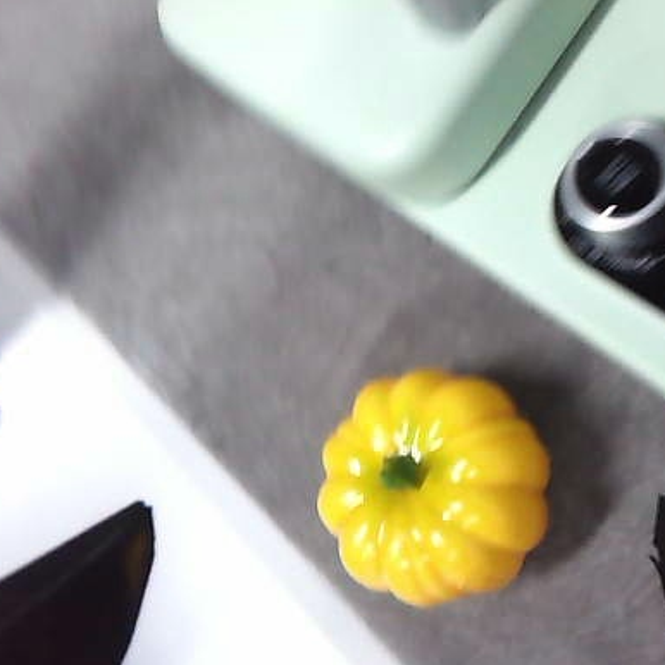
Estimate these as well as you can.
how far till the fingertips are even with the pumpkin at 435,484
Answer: Approx. 0.115 m.
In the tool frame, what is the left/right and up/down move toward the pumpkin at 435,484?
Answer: 0.010 m right and 0.064 m down.
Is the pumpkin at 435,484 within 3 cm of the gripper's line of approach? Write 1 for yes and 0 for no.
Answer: 0
